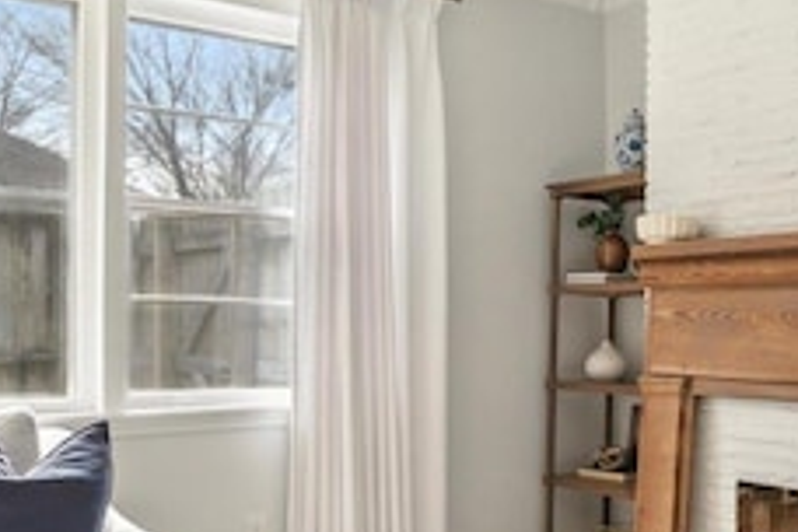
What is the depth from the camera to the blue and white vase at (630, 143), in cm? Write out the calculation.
Opposite edges: (633, 107), (633, 172)
Actual span across the line of sight ≈ 25.3 cm
Span in the image = 172 - 107 = 65 px
Focal length ≈ 1070 px
Depth = focal length × actual span / span in the image = 1070 × 25.3 / 65 = 416.5 cm
